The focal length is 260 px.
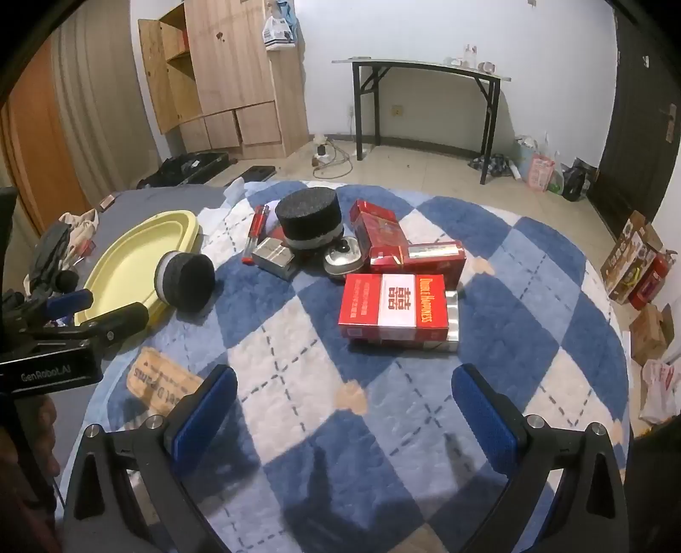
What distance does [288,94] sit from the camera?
1.60m

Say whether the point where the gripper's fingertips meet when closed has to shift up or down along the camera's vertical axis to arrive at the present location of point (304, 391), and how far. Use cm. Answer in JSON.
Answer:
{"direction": "down", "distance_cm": 6.4}

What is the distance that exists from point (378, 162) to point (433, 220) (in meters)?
1.53

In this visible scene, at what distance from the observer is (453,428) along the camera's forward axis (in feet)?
0.65

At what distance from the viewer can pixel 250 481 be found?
0.19 meters

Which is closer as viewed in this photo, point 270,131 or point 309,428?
point 309,428

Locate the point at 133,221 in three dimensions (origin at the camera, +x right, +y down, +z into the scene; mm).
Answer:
(-614, -193, 590)

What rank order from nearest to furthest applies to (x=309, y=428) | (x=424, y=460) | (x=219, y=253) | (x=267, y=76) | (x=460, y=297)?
(x=424, y=460), (x=309, y=428), (x=460, y=297), (x=219, y=253), (x=267, y=76)

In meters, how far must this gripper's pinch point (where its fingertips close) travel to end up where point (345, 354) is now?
0.14

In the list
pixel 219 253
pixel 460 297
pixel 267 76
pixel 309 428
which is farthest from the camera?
pixel 267 76

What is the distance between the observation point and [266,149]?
184.1 centimetres

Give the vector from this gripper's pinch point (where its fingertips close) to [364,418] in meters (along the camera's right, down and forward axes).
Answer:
(0.019, 0.082, 0.090)

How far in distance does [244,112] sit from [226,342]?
6.617 feet

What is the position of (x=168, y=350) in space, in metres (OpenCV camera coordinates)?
(-0.229, 0.084, 0.292)

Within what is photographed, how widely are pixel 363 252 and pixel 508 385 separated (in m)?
0.21

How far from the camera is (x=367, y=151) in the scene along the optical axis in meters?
1.84

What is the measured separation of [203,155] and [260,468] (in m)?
2.29

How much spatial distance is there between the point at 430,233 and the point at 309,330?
211 millimetres

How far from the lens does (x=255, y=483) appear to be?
0.19 m

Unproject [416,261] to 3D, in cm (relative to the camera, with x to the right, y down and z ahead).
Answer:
(7.2, -2.4, 25.3)

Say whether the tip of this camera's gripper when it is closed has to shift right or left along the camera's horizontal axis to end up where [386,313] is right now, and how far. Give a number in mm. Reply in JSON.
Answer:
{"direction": "right", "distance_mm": 37}

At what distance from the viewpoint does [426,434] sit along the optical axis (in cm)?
20.0

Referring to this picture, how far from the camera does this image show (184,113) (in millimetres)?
1705

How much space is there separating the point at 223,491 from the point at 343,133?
2.34 meters

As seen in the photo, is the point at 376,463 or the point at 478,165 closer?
the point at 376,463

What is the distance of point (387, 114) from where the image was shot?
175.5 centimetres

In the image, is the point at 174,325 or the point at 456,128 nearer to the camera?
the point at 174,325
